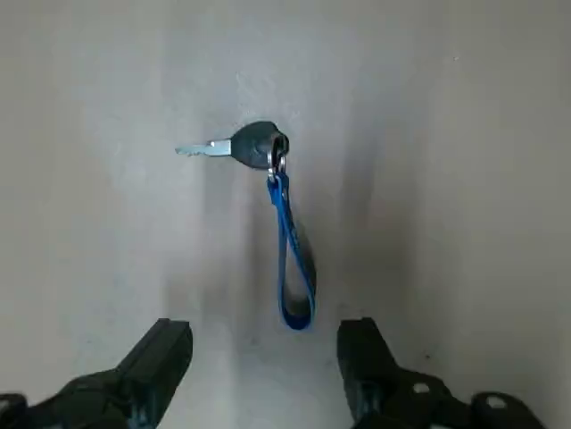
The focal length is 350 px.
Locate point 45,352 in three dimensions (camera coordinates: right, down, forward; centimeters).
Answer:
(-16.0, 8.9, 22.6)

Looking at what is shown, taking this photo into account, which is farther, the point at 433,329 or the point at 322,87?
the point at 433,329

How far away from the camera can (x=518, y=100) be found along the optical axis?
20.9 cm

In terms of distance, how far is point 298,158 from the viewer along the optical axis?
0.212m

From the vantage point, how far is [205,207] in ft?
0.705

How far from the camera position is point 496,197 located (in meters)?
0.216

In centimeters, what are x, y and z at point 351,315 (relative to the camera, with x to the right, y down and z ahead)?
(4.2, 6.4, 22.5)

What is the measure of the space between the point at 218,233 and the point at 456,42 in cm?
18.5

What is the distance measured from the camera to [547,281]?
22.4cm

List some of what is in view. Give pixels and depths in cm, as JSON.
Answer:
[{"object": "key", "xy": [239, 149], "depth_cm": 20.6}]

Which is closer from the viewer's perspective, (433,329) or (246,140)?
(246,140)

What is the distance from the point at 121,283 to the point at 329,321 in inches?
5.38

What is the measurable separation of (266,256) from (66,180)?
13.2 centimetres

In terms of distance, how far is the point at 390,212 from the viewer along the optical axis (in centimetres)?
21.7

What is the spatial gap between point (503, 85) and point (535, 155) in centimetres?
4.8

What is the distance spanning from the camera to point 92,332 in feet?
0.737

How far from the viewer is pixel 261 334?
22.6 cm
